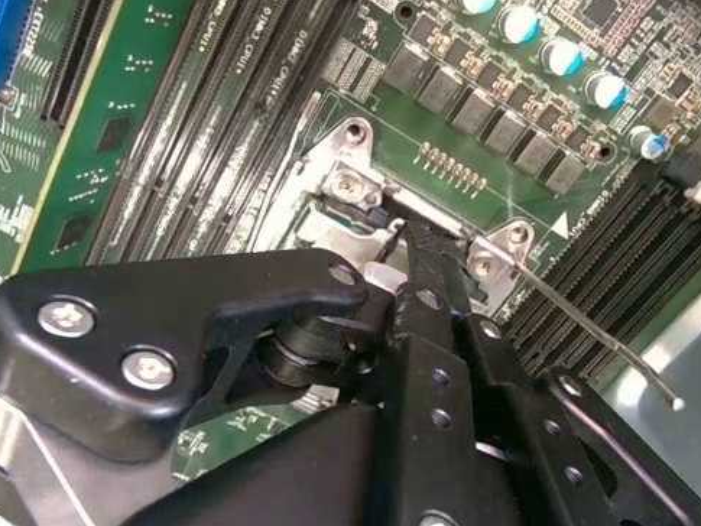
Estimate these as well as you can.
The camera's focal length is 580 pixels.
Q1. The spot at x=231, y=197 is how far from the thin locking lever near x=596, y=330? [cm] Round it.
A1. Estimated: 12 cm.

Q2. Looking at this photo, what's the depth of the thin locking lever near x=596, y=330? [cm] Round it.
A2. I'd say 18 cm.

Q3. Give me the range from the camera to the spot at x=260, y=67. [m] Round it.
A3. Looks like 0.15 m.

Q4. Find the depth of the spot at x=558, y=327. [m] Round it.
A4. Around 0.18 m.

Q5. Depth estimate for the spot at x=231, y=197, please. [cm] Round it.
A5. About 16 cm.

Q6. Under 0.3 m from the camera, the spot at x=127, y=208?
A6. yes

